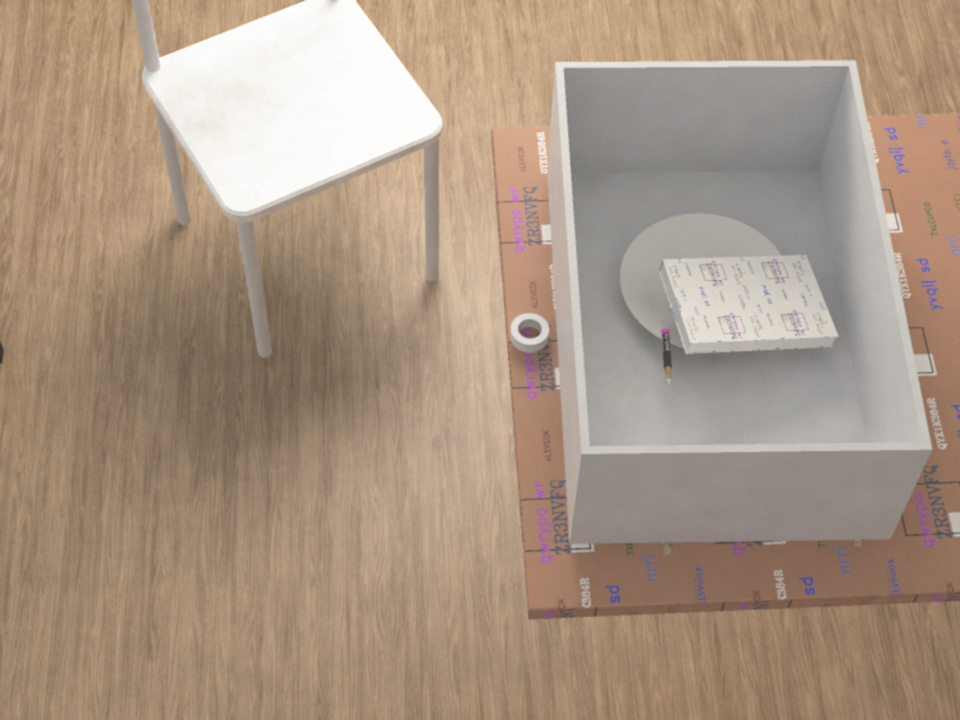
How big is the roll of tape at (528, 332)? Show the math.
Real span ≈ 4.9 cm
Opposite edges: (511, 331), (548, 334)
Span in pixels = √((548 − 511)² + (334 − 331)²) = 37 px
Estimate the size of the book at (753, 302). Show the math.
Real span ≈ 21.1 cm
Opposite edges: (670, 306), (823, 299)
Span in pixels = √((823 − 670)² + (306 − 299)²) = 153 px
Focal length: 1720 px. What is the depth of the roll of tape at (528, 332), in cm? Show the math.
Depth = focal length × real span / span in pixels = 1720 × 4.9 / 37 = 227.8 cm
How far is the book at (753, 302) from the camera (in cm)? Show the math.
Depth = focal length × real span / span in pixels = 1720 × 21.1 / 153 = 237.2 cm
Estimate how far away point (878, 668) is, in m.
3.054
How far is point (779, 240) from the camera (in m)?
2.389
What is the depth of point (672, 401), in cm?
223.9
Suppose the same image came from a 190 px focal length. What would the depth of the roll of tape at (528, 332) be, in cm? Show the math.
Depth = focal length × real span / span in pixels = 190 × 4.9 / 37 = 25.2 cm
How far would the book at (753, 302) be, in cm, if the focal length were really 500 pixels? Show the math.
Depth = focal length × real span / span in pixels = 500 × 21.1 / 153 = 69.0 cm
